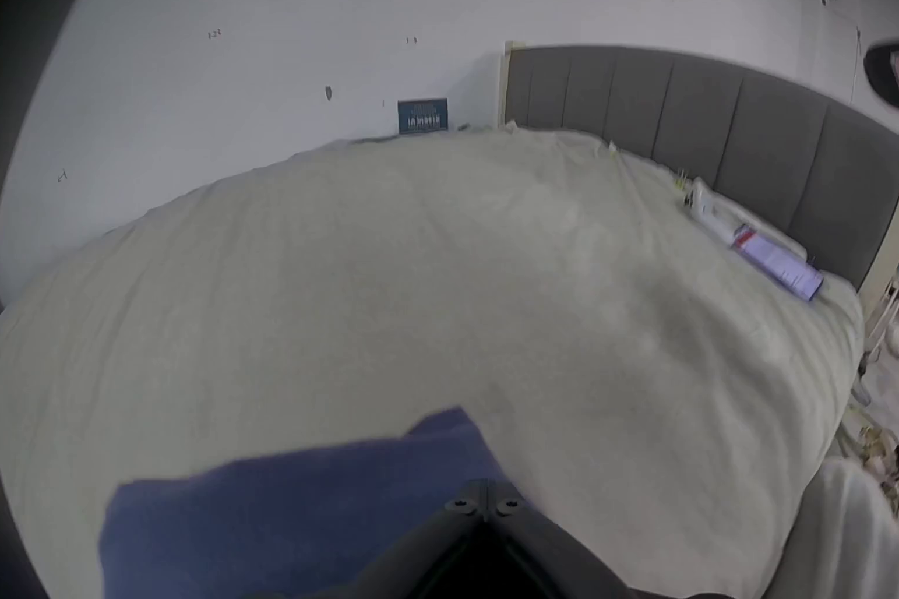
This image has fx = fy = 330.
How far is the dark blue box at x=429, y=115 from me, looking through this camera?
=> Close to 95.6 centimetres.
